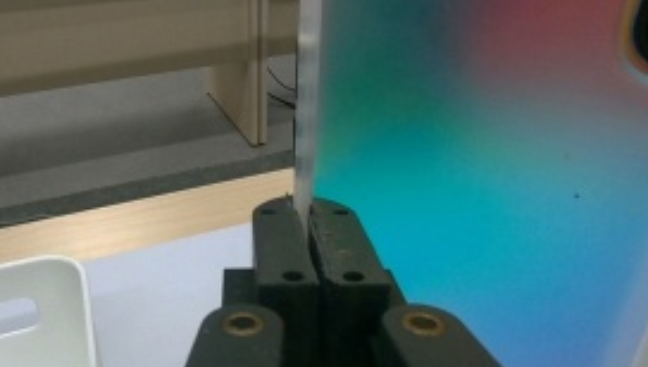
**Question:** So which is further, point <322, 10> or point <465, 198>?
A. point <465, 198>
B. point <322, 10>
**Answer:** A

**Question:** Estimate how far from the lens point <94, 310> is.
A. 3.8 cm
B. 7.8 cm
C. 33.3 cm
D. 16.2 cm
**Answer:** C

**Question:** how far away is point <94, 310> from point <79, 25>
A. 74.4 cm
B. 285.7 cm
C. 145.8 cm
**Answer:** C

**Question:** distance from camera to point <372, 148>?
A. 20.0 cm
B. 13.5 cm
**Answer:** B

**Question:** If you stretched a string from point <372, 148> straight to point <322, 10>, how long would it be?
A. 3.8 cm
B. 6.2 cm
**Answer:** A

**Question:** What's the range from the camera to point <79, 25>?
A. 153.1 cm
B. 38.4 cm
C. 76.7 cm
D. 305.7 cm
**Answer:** A

